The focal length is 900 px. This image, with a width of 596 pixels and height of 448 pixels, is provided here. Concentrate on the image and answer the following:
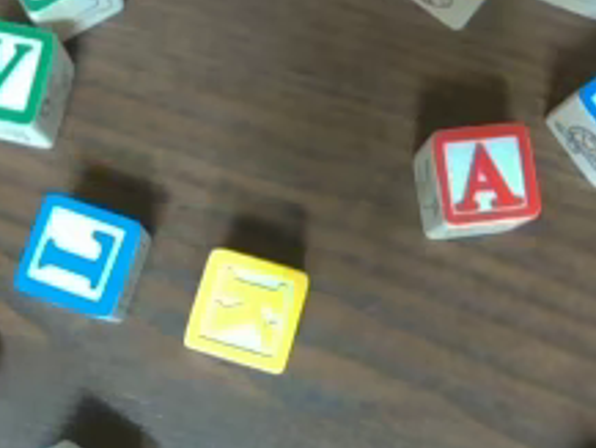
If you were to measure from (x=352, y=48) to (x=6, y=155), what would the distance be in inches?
4.77

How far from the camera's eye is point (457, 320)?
0.29 metres

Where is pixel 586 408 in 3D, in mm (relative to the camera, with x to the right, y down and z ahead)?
(92, 59, 291)

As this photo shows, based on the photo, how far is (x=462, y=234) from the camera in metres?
0.29

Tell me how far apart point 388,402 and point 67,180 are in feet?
0.42

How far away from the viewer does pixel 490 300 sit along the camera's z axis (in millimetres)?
294

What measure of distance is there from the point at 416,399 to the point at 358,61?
11.3 cm

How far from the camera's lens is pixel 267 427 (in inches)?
11.17

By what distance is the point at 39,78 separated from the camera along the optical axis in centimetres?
26.5

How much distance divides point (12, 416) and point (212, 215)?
0.296 ft

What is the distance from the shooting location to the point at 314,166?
0.30 m

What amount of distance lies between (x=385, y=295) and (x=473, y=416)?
0.05 meters

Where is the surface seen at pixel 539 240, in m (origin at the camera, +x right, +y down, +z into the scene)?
(0.079, 0.005, 0.298)

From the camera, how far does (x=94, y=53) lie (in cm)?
29.8

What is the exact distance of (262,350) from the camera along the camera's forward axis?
257 mm

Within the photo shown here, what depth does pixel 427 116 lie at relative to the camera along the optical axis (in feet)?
0.99

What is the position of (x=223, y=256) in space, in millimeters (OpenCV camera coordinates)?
(-22, 10, 260)

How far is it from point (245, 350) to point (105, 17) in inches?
4.91
